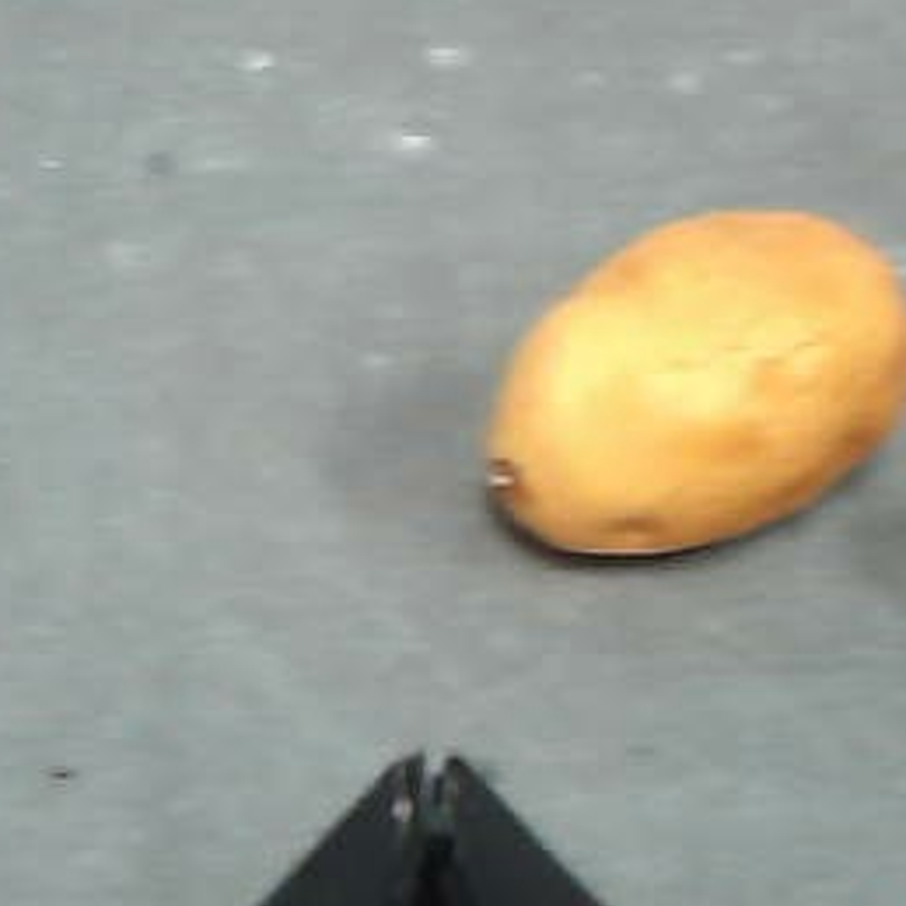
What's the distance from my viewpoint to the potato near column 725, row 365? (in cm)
29.1 cm

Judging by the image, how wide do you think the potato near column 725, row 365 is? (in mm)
59 mm

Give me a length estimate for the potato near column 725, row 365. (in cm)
9.0 cm

